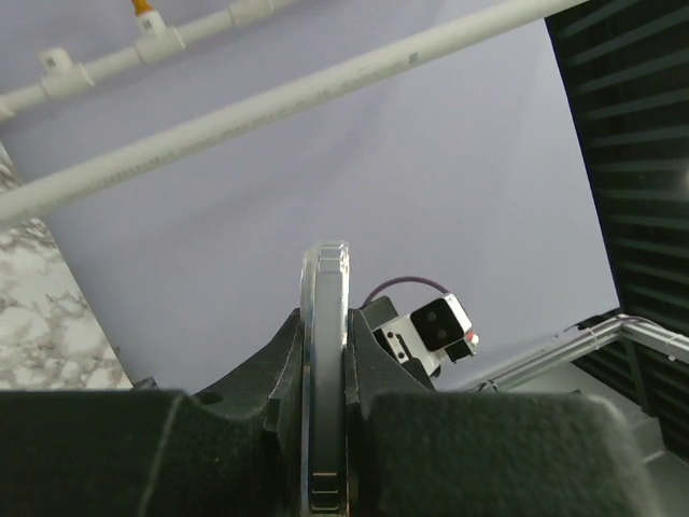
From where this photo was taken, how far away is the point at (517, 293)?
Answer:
834 mm
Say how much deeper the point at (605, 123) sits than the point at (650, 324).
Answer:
1514 mm
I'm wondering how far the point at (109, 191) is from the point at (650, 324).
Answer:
1054 mm
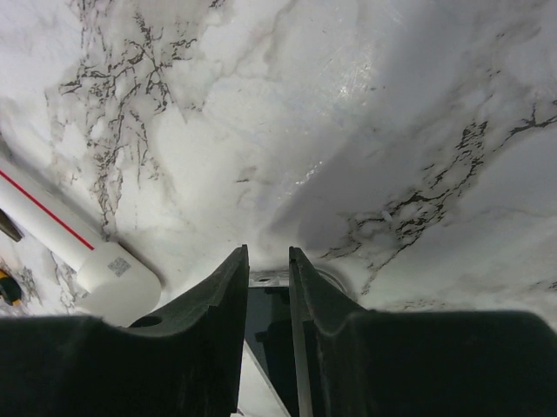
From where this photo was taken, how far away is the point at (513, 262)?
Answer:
113 mm
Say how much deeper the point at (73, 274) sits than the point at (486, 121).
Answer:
203 mm
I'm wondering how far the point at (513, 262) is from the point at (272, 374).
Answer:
153 mm
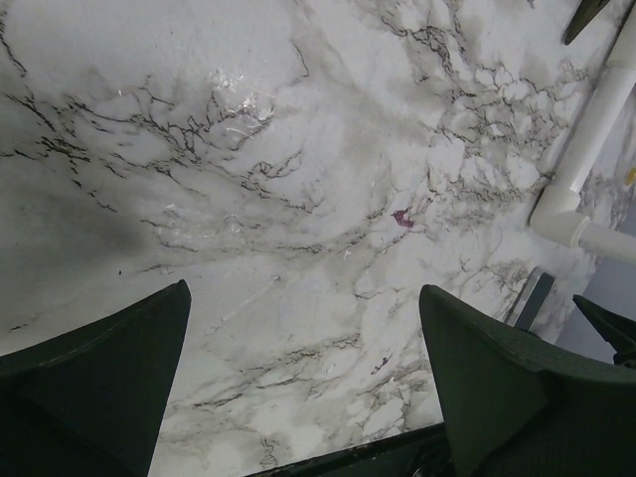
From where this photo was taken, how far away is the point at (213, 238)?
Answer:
182 mm
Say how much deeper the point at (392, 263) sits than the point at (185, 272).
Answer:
99 mm
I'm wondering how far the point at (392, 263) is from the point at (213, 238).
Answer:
141 mm
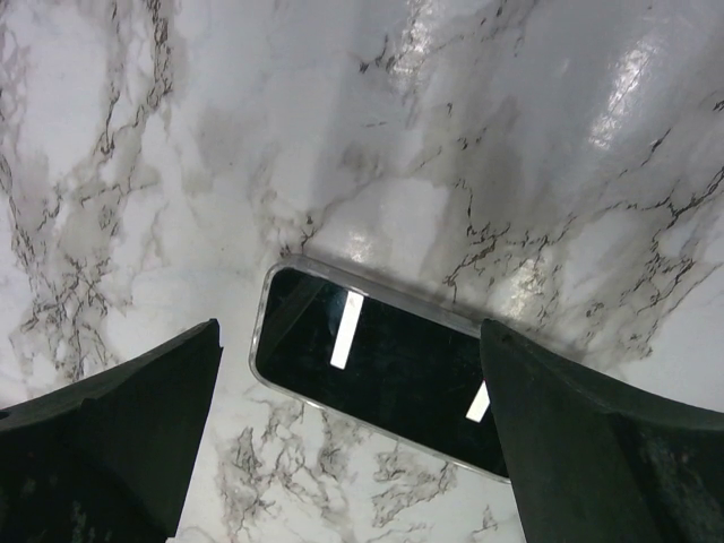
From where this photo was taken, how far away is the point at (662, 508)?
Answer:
61 mm
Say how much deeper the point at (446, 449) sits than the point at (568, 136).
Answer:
59 mm
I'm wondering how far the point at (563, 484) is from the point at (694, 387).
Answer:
142 mm
